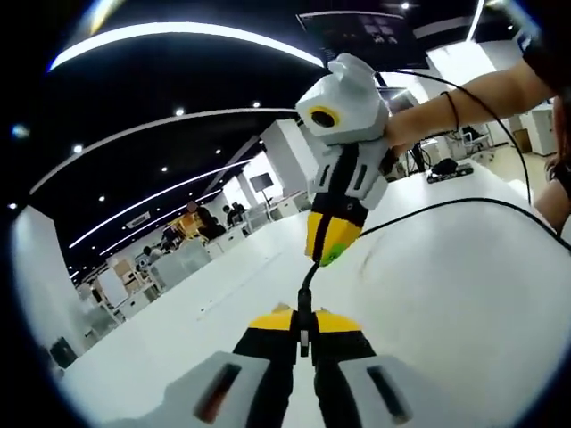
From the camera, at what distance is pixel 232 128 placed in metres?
3.71

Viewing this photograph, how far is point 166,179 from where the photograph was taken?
154.61 inches

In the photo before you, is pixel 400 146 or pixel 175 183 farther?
pixel 175 183

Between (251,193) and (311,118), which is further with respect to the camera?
(251,193)

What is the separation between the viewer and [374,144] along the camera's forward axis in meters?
0.16

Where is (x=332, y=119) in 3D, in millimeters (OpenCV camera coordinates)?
(29, -89, 149)

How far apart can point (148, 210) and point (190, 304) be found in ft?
20.11

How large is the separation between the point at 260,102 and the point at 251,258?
372.4 centimetres

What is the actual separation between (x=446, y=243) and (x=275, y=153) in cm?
459.6

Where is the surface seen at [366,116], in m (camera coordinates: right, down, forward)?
(0.057, -0.088, 0.136)

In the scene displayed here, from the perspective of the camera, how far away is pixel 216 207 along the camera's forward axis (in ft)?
18.38

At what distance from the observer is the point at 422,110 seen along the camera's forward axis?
16.1cm

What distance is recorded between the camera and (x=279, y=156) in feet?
14.30

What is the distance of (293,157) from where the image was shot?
4.13 meters

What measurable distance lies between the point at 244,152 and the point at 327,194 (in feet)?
18.20

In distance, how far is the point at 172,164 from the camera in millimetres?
3506

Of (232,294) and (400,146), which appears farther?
(232,294)

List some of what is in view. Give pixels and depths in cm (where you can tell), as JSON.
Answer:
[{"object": "white table", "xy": [446, 294], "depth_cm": 12.8}, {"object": "black data cable", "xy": [309, 278]}]
